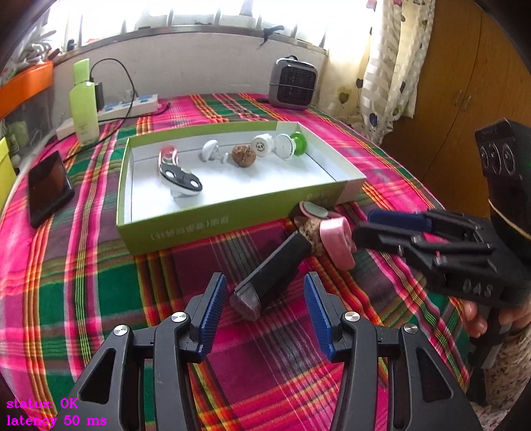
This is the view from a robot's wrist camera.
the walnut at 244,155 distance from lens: 22 centimetres
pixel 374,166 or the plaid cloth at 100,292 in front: the plaid cloth at 100,292
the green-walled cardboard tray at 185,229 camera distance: 14 centimetres
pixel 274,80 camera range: 40 centimetres
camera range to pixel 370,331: 6 centimetres
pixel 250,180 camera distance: 22 centimetres
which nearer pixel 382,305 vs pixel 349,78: pixel 382,305
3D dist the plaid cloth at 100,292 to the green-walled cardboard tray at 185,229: 9 centimetres
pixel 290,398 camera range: 9 centimetres
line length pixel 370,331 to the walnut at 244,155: 20 centimetres
